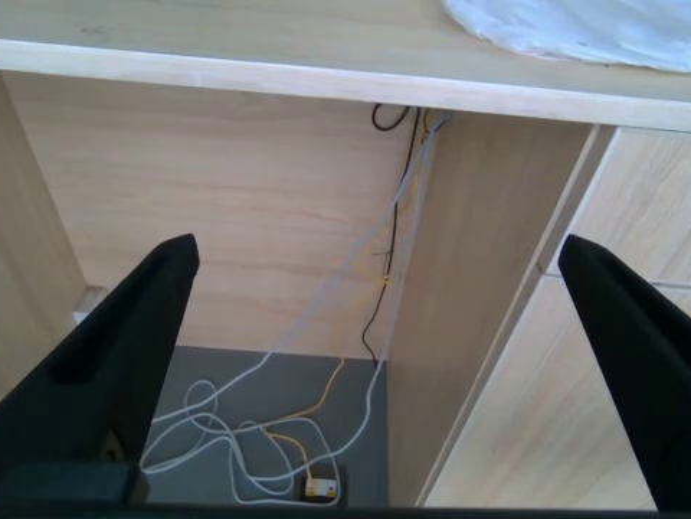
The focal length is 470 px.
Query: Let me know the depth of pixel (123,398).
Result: About 8.7 centimetres from the camera.
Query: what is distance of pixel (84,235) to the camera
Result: 100.9 centimetres or so.
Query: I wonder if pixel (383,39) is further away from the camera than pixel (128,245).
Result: No
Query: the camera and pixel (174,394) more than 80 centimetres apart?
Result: Yes
